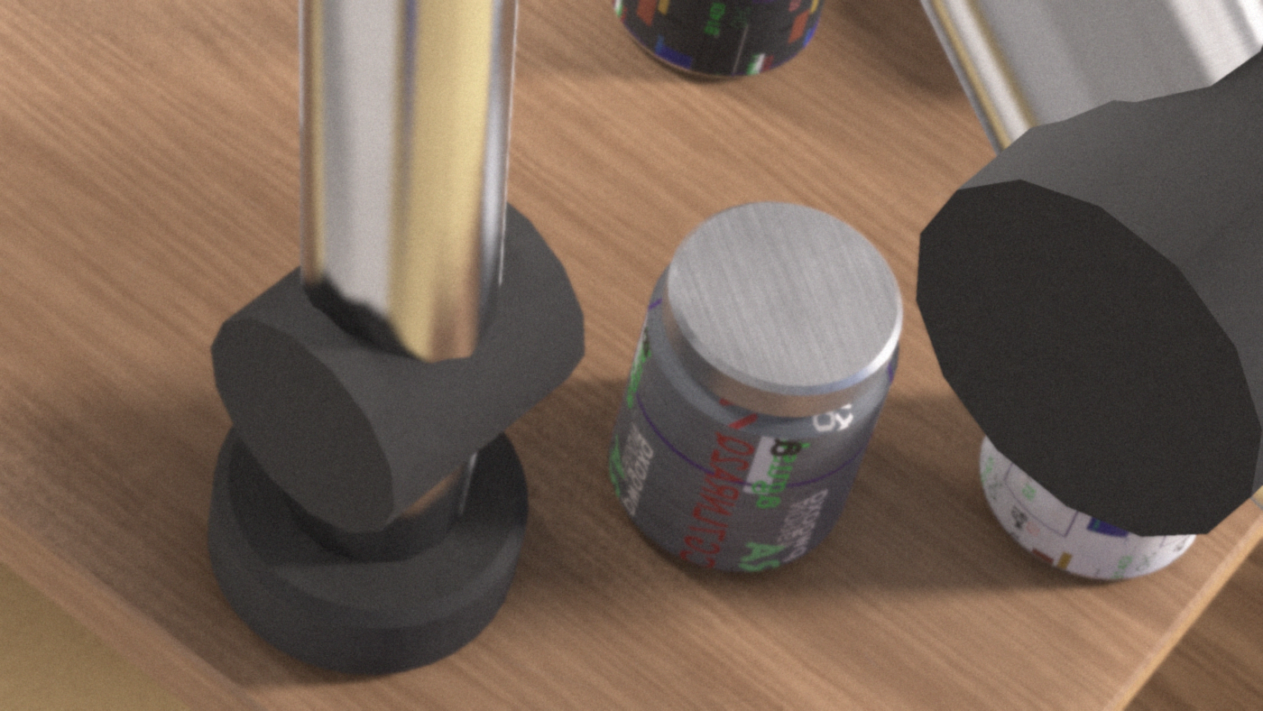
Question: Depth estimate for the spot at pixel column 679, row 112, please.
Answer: Roughly 122 centimetres.

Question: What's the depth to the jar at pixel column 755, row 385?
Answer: Roughly 103 centimetres from the viewpoint.

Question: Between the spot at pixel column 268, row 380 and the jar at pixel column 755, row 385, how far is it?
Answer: ~14 centimetres

